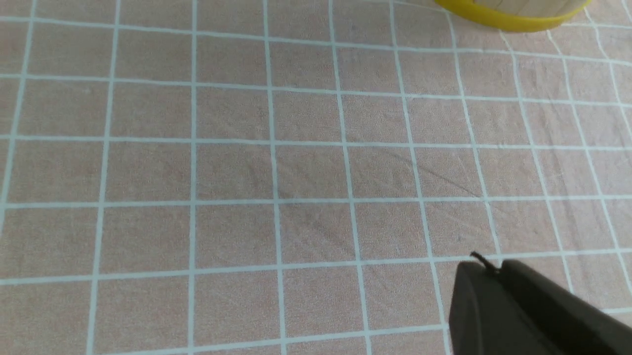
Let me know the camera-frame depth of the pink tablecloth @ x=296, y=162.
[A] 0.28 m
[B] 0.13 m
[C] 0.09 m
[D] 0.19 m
[A]

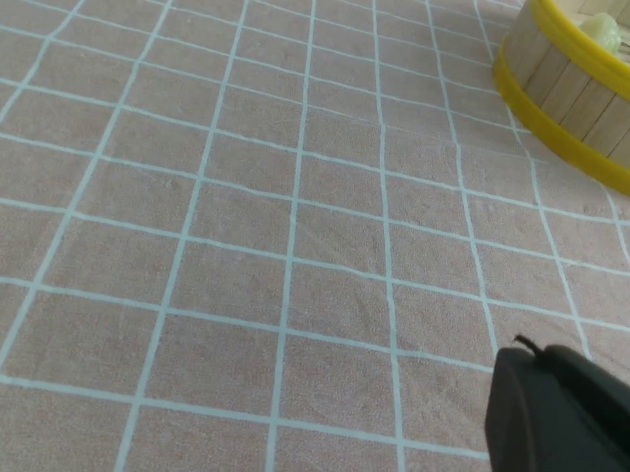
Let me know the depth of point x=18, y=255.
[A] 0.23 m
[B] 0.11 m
[A]

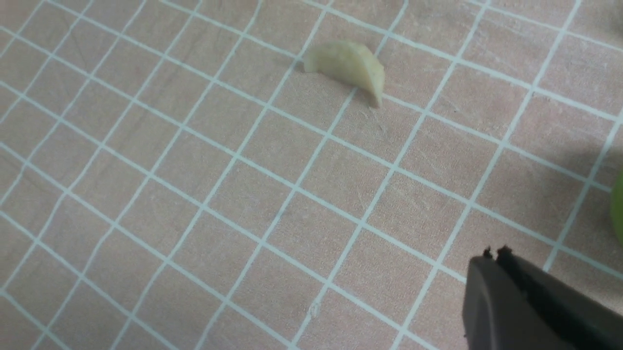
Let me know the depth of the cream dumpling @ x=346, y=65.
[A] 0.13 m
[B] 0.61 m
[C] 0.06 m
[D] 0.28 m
[D]

